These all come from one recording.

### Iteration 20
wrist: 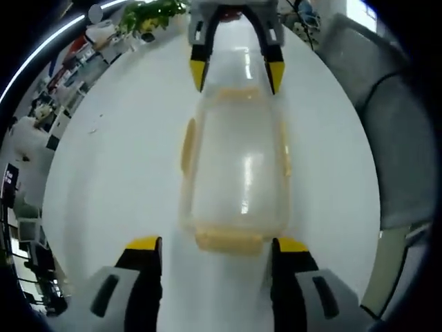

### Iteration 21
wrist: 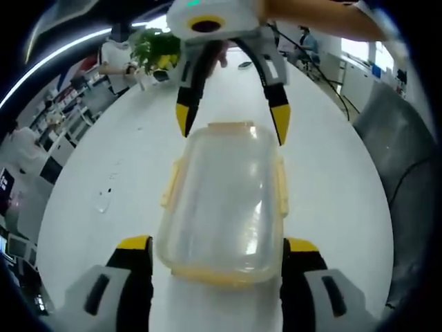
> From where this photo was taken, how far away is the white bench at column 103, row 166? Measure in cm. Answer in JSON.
{"answer_cm": 32.1}
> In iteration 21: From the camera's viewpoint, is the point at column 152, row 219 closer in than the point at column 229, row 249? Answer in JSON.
{"answer": false}
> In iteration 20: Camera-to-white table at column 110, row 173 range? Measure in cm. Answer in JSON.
{"answer_cm": 20.2}
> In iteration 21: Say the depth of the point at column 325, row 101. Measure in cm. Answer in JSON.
{"answer_cm": 32.0}
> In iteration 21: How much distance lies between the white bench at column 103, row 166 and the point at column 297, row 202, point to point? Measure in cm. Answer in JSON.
{"answer_cm": 46.5}
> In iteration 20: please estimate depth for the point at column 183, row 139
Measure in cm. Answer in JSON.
{"answer_cm": 18.6}
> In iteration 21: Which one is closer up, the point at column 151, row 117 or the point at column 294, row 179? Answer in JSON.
{"answer": "point at column 294, row 179"}
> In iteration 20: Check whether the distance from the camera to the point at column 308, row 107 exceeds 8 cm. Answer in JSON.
{"answer": true}
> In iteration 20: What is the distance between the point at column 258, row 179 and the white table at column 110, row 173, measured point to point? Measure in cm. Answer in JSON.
{"answer_cm": 23.3}
